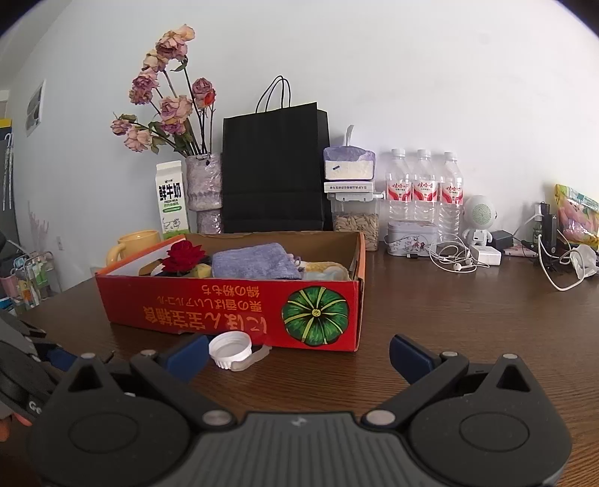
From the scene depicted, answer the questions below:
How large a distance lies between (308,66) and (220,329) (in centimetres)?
68.3

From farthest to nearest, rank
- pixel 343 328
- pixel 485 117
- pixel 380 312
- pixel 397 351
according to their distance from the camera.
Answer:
pixel 485 117 > pixel 380 312 > pixel 343 328 > pixel 397 351

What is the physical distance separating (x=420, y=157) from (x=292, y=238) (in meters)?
0.378

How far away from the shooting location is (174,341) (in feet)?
0.914

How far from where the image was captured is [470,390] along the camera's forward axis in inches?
2.91

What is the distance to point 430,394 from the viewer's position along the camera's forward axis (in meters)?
0.063

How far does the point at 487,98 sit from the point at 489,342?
61.9 cm

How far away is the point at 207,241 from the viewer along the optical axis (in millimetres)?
494

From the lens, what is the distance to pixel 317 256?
0.459 metres

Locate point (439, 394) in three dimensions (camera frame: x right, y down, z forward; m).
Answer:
(0.039, 0.034, 0.065)

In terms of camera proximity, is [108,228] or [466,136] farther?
[108,228]

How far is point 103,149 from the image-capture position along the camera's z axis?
89.6 cm

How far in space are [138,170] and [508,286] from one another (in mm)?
1148

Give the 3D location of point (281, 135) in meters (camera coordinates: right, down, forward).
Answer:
(-0.043, -0.305, 0.576)

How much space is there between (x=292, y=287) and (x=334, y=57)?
25.84 inches

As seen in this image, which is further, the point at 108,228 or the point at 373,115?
the point at 108,228

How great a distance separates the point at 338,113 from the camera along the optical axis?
0.614m

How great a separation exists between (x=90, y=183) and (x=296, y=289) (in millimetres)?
1294

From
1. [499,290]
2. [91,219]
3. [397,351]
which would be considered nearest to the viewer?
[397,351]

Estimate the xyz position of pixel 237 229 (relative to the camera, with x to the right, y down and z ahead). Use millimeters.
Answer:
(-156, -103, 679)

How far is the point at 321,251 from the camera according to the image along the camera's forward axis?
454 millimetres

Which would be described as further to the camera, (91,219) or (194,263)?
(91,219)

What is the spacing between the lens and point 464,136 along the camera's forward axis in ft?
1.759
